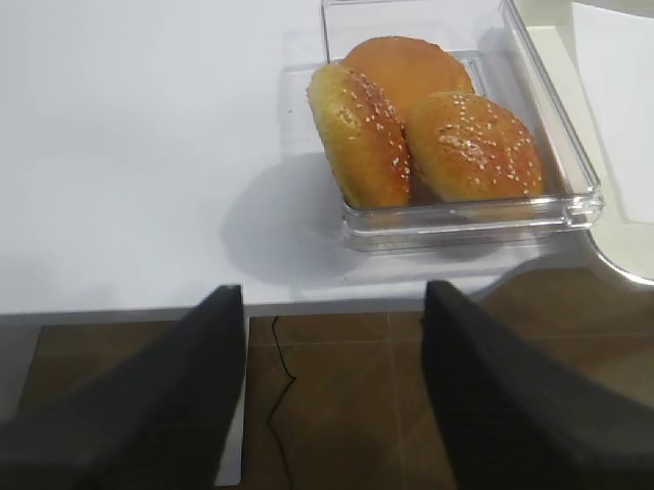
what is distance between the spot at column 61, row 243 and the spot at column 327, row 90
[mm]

about 187 millimeters

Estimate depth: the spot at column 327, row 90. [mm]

about 252 millimeters

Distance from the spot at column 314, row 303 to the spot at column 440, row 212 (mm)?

about 88 millimeters

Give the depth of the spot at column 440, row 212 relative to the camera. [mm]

about 254 millimeters

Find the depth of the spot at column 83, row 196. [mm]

about 326 millimeters

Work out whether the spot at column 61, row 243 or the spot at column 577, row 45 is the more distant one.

the spot at column 577, row 45

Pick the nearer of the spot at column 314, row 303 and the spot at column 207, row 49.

the spot at column 314, row 303

